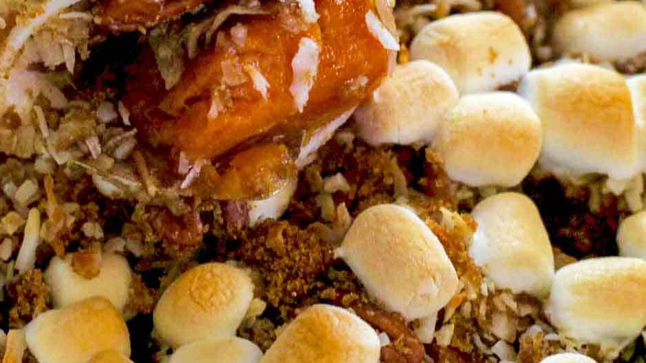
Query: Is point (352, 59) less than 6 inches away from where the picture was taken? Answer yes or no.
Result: No
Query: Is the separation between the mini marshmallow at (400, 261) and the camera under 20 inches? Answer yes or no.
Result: Yes
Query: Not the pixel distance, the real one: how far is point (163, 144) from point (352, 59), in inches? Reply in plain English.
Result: roughly 1 inch
